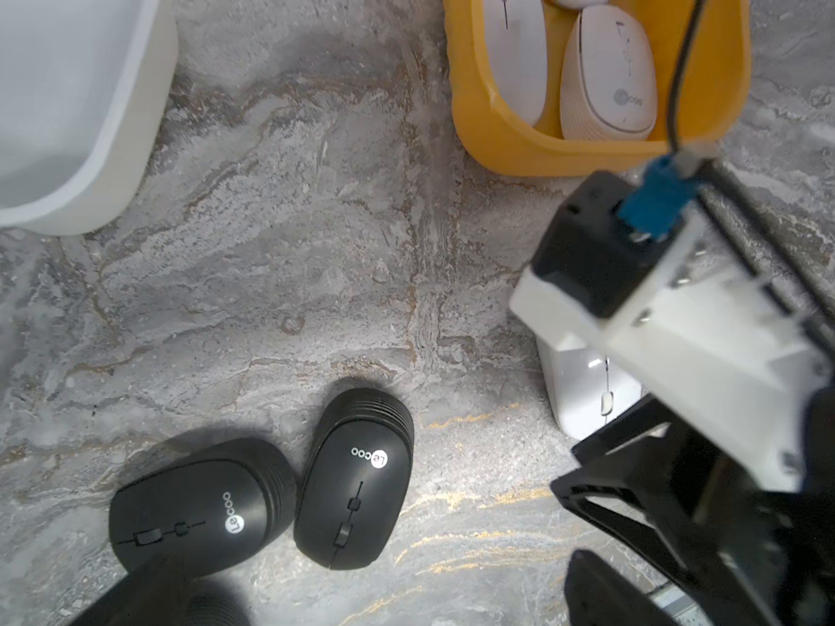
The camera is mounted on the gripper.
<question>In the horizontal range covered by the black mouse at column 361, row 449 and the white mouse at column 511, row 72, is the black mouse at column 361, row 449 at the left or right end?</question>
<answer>left</answer>
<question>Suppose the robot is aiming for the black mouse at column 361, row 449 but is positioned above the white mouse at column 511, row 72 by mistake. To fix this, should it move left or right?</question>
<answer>left</answer>
